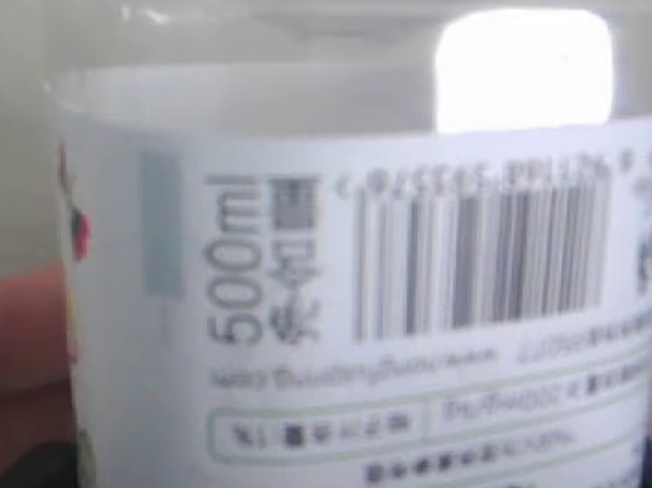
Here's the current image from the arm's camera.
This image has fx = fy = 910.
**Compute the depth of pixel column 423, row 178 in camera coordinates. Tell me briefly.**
Seen from the camera, pixel column 423, row 178 lies at a depth of 7.6 centimetres.

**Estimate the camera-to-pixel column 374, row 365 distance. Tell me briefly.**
From the viewpoint of this photo, pixel column 374, row 365 is 7.8 centimetres away.

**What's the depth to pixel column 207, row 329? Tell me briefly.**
The camera sees pixel column 207, row 329 at a depth of 7.3 centimetres.

